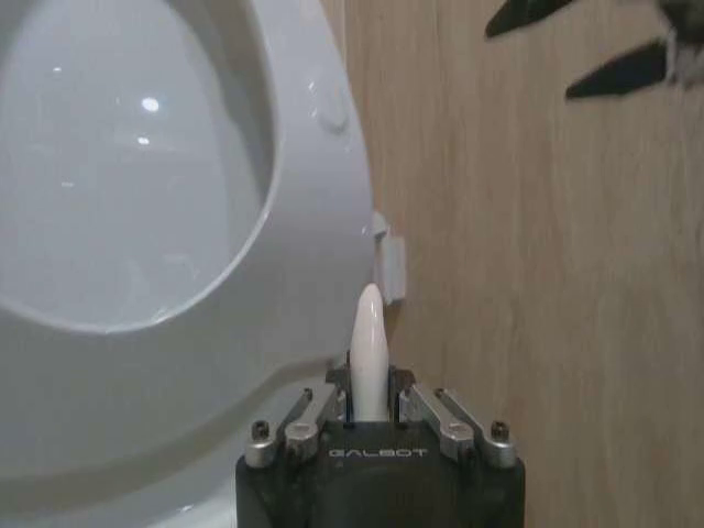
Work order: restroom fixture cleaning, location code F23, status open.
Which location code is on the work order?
The location code is F23.
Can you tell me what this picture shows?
It shows my gripper holding a smooth white object next to a white toilet, above a wood-look surface.
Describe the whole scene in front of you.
A glossy white toilet with its rounded seat fills the left side of the view, and a light brown wood-grain surface covers the right. My black and silver gripper is at the bottom with a white, tapered object between its jaws. Some dark pointed tips, attached to something partly out of view, show at the upper right.
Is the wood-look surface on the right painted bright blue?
No, it's light brown.
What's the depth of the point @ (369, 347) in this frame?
Roughly 18.3 cm.
